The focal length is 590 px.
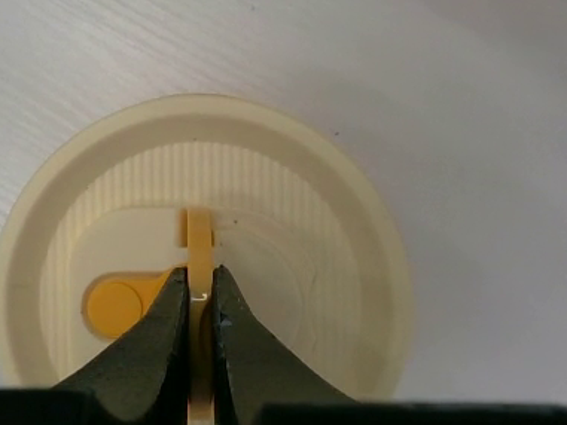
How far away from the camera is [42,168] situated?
153 millimetres

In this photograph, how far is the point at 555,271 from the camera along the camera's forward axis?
26.1 cm

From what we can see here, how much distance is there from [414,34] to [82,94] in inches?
5.35

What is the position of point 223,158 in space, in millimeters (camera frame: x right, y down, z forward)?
(-17, -15, 162)

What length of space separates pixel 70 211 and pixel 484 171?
0.17m

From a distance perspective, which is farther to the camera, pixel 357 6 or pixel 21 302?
pixel 357 6

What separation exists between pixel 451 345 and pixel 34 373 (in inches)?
6.90

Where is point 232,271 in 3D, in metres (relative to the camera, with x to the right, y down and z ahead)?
(-0.014, 0.016, 0.160)

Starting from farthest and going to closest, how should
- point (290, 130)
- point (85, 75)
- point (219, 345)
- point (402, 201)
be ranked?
point (402, 201) > point (85, 75) > point (290, 130) > point (219, 345)

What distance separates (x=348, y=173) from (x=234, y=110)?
0.114 feet

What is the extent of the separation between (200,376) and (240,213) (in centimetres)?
5.8

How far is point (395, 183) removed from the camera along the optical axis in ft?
0.81

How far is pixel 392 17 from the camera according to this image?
0.781 ft

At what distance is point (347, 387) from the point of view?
0.17m

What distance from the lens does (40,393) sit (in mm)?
35

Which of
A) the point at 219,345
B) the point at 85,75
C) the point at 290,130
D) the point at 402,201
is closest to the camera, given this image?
the point at 219,345

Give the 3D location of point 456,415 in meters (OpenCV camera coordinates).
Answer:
(0.010, 0.012, 0.036)

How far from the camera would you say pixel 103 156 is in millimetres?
157

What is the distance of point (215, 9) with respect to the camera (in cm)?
23.0

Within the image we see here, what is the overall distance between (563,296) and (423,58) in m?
0.12

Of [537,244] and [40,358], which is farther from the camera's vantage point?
[537,244]

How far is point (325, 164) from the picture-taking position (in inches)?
6.27
